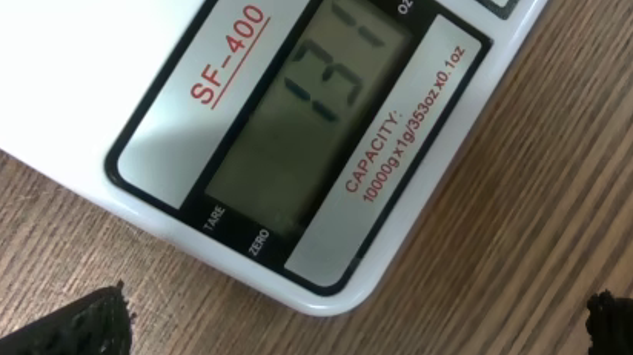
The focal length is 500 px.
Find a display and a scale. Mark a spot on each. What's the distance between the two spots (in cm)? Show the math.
Display: at (315, 108), depth ≈ 10.5 cm
Scale: at (237, 65), depth ≈ 10.1 cm
Difference in the image plane ≈ 1.8 cm
Depth difference = 10.5 − 10.1 = 0.4 cm
Distance = √(difference in the image plane² + depth difference²) = √(1.8² + 0.4²) = 1.8 cm
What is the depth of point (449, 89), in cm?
11.0
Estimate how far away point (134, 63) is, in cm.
9.7
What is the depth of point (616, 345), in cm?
9.3
